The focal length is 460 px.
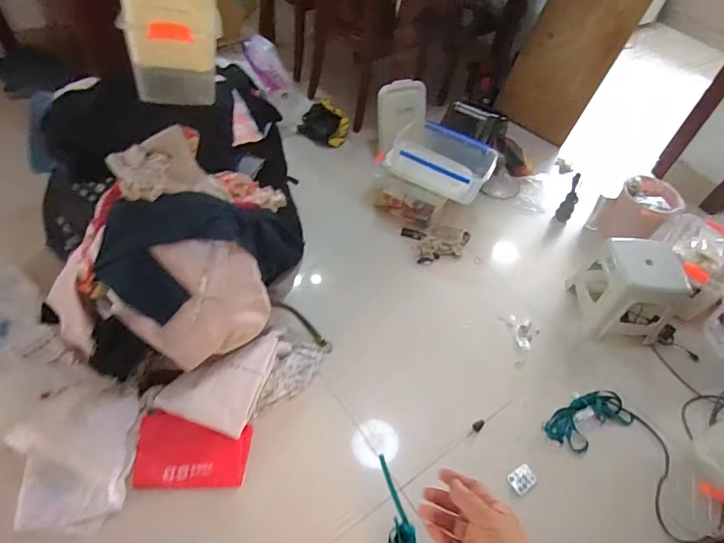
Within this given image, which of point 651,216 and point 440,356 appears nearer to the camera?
point 440,356

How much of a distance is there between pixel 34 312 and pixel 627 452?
1865 mm

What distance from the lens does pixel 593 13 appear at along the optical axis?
2003 millimetres

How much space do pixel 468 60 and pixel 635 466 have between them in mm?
1972

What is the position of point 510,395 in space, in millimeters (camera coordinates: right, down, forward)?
(454, 377, 1377)

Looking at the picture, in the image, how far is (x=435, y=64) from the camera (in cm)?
236.5

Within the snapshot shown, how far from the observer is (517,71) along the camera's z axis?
227.9cm

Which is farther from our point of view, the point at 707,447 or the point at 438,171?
the point at 438,171

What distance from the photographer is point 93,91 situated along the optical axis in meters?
1.356

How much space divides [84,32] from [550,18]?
6.350 ft

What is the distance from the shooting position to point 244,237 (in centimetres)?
124.8

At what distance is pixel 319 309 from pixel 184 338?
49.0cm

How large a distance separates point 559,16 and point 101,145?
1.996 metres

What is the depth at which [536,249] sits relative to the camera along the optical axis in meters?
1.926

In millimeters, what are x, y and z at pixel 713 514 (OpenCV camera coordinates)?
(885, 611, 1125)

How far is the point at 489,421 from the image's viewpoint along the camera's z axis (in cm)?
131.9

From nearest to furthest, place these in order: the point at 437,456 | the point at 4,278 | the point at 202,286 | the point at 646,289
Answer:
the point at 202,286 → the point at 437,456 → the point at 646,289 → the point at 4,278

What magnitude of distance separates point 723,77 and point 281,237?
205.7 cm

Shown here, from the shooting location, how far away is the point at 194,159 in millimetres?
1246

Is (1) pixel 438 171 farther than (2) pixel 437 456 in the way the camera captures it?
Yes

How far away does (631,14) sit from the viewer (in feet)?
6.331

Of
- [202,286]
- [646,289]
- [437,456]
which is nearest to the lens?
[202,286]

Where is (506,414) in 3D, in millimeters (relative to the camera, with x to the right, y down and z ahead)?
(427, 422, 1336)
